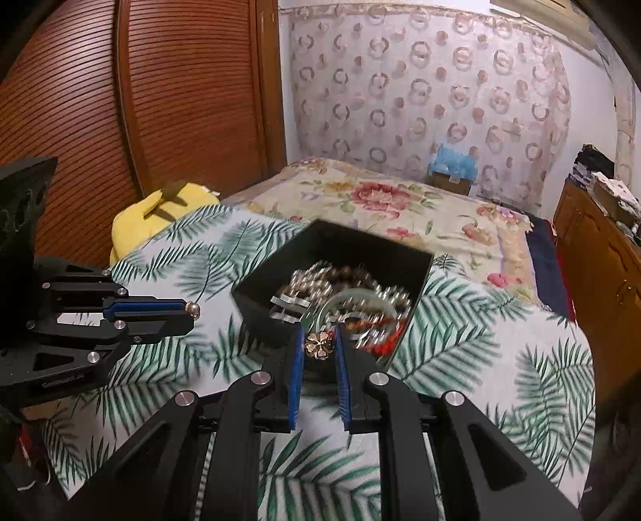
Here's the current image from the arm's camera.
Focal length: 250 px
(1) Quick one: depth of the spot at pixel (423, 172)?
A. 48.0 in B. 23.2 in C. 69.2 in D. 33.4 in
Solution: C. 69.2 in
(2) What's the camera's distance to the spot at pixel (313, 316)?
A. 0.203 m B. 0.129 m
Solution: A. 0.203 m
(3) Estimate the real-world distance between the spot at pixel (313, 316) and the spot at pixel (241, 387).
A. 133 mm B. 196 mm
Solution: A. 133 mm
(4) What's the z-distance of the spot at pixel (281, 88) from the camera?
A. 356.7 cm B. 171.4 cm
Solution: B. 171.4 cm
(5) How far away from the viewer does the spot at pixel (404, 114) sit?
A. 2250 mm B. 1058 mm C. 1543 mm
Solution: C. 1543 mm
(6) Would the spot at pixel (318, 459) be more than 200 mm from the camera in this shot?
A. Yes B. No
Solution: B. No
